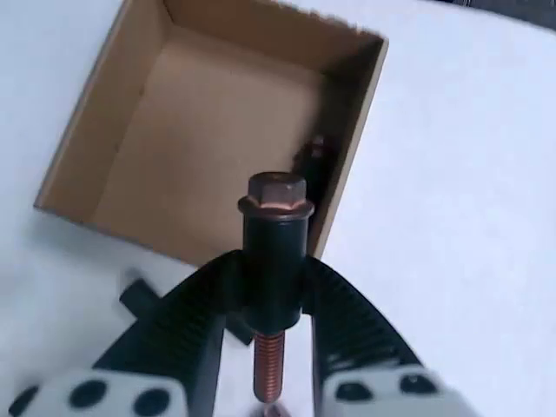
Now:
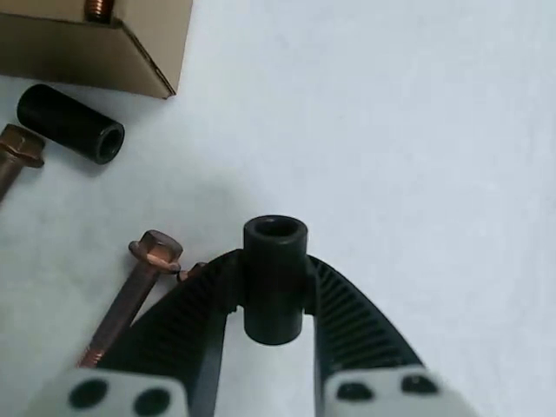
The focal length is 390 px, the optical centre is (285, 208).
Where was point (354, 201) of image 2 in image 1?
hidden
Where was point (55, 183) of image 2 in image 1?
hidden
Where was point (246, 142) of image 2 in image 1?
hidden
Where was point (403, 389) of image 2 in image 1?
on the gripper
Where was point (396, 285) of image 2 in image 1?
out of view
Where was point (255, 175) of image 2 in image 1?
hidden
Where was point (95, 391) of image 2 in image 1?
on the gripper
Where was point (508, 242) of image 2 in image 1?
out of view
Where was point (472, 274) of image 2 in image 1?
out of view
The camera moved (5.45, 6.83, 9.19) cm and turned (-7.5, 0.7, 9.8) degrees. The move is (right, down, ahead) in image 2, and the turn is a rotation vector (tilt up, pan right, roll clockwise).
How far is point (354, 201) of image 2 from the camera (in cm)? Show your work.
In image 1: hidden, so can't triangulate
Depth ~ 16.7 cm
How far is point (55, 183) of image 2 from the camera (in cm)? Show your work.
In image 1: hidden, so can't triangulate
Depth ~ 16.6 cm
